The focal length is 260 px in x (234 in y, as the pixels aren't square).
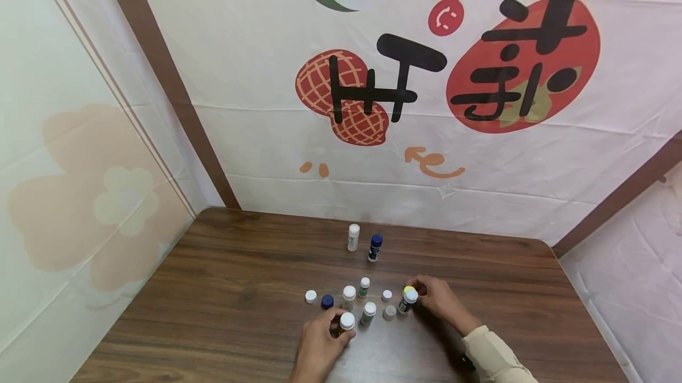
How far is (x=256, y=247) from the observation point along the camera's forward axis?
2.179 feet

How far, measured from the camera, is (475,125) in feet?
1.675

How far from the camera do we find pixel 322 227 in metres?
0.729

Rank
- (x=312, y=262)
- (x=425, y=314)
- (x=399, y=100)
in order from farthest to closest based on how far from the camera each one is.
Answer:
(x=312, y=262) → (x=425, y=314) → (x=399, y=100)

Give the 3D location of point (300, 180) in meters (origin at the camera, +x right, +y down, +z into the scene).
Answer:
(-0.131, -0.027, 0.635)

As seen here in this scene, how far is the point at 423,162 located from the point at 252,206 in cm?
48.5

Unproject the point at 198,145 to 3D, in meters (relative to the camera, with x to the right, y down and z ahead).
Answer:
(-0.351, -0.114, 0.579)

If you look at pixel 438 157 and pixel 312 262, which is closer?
pixel 438 157

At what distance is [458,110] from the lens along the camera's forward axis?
1.605 ft

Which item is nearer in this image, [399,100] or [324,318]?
[324,318]

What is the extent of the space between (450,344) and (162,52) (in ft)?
2.604

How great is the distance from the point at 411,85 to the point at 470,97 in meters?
0.113

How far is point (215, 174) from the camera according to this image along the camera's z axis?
25.57 inches

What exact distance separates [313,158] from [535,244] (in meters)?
0.677

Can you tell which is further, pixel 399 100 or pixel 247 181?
pixel 247 181

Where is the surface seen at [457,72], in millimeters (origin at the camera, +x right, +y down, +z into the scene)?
(178, -225, 439)

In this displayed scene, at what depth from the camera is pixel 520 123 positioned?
502mm

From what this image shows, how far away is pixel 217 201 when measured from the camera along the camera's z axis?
747 mm

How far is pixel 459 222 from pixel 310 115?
0.511 meters

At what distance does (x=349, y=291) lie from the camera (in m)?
0.494

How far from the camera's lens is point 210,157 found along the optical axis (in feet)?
1.969

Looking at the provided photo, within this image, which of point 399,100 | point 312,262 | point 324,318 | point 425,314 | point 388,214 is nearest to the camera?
point 324,318

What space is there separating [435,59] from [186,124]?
504 mm
